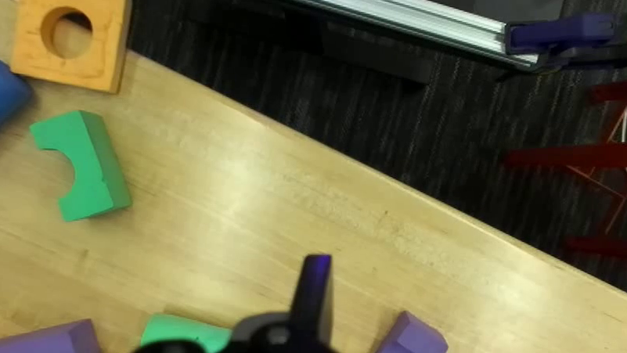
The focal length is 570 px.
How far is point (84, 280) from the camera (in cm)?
46.4
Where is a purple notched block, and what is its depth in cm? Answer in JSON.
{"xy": [409, 347], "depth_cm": 44.1}
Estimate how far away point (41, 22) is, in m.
0.425
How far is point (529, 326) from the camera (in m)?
0.486
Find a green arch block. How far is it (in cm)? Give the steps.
Pixel: (91, 166)
Edge pixels: (62, 114), (99, 215)
Size in pixels = sqrt((99 - 62)**2 + (215 - 114)**2) = 108 px
True size ~ 7.7 cm
Depth = focal length * true size / size in pixels = 570 * 7.7 / 108 = 40.6 cm
